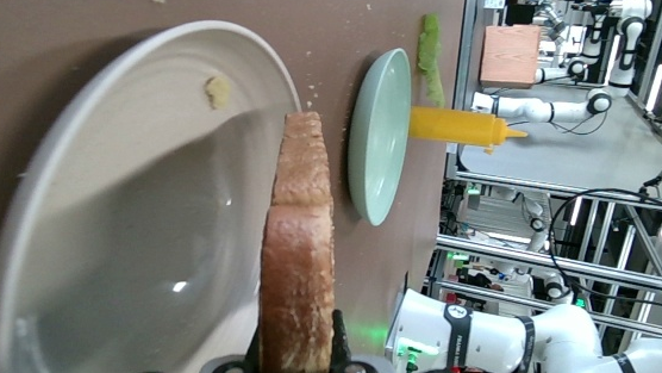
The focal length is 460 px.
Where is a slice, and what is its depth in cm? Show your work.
Location: (300, 228)
Opposite edges: (261, 276), (333, 276)
Span in the image = 333 - 261 = 72 px
Actual span ~ 1.9 cm
Depth = focal length * actual span / span in the image = 460 * 1.9 / 72 = 12.1 cm
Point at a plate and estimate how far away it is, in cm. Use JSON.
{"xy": [100, 228], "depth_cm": 16.6}
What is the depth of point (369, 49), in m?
0.491
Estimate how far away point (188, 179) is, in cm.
21.1
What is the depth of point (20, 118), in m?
0.140
